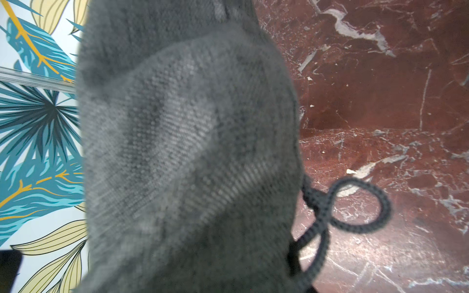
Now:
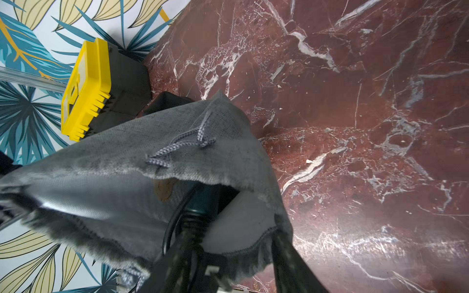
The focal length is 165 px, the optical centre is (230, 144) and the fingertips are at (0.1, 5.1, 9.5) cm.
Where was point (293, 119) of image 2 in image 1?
[329, 118]
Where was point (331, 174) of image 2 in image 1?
[382, 189]
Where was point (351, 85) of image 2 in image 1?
[415, 73]
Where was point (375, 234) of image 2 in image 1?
[452, 275]
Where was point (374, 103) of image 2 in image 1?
[452, 96]
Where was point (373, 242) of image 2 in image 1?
[448, 285]
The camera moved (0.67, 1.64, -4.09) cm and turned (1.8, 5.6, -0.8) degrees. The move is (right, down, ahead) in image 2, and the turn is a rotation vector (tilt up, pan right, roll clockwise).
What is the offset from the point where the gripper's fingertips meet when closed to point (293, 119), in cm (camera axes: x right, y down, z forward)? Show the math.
Same point in image 1: (329, 118)
Lens distortion: small
Corrected for the turn = (329, 118) rotated by (-1.8, -5.6, 0.8) degrees = (308, 126)
Shift in x = 308 - 293 = 15 px
Pixels from centre = 308 - 230 = 78 px
Depth = (focal length * move right - pixels from centre * move ahead) / shift = (165 * 0.67 - 78 * (-4.09)) / 15 = (110.55 - (-319.02)) / 15 = 429.57 / 15 = 28.6 cm
Right of the camera ≈ 11.0 cm
Down from the camera ≈ -4.0 cm
From the fingertips = (right, down, depth) - fingertips = (11.0, -4.0, 28.6) - (0.1, 5.1, 9.5) = (10.9, -9.1, 19.1) cm
Is that point where the fingertips would close? no
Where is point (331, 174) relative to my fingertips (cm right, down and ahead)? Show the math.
Same point in image 1: (382, 189)
Lens distortion: small
Corrected for the turn = (382, 189) rotated by (-1.8, -5.6, 0.8) degrees = (355, 193)
Shift in x = 355 - 331 = 24 px
Pixels from centre = 355 - 230 = 125 px
Depth = (focal length * move right - pixels from centre * move ahead) / shift = (165 * 0.67 - 125 * (-4.09)) / 24 = (110.55 - (-511.25)) / 24 = 621.8 / 24 = 25.9 cm
Right of the camera ≈ 15.9 cm
Down from the camera ≈ 4.4 cm
From the fingertips = (right, down, depth) - fingertips = (15.9, 4.4, 25.9) - (0.1, 5.1, 9.5) = (15.8, -0.7, 16.4) cm
Is that point where the fingertips would close? no
